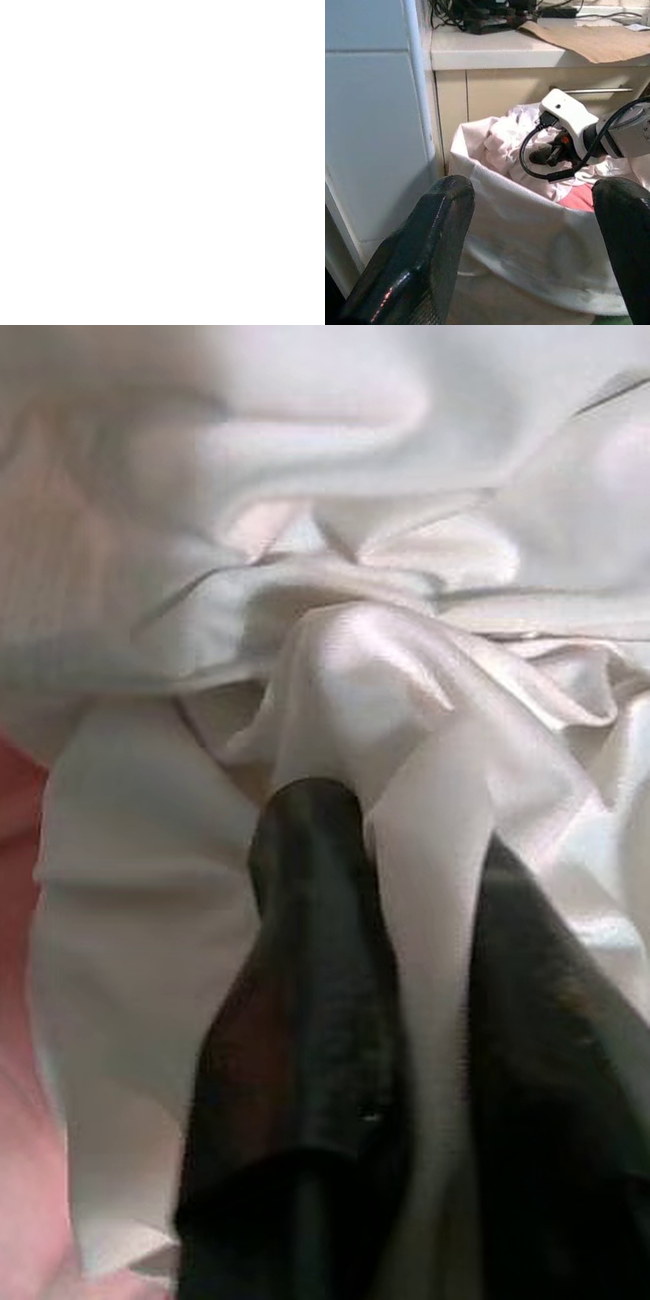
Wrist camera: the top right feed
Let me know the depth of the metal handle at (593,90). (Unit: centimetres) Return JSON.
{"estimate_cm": 61.0}

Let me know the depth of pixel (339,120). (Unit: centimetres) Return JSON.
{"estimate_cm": 31.8}

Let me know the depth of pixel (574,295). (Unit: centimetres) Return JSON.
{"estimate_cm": 28.4}

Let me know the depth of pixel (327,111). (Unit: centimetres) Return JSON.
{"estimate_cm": 31.0}

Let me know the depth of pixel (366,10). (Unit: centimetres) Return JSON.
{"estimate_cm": 26.2}

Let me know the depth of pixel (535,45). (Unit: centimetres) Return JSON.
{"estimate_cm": 59.2}

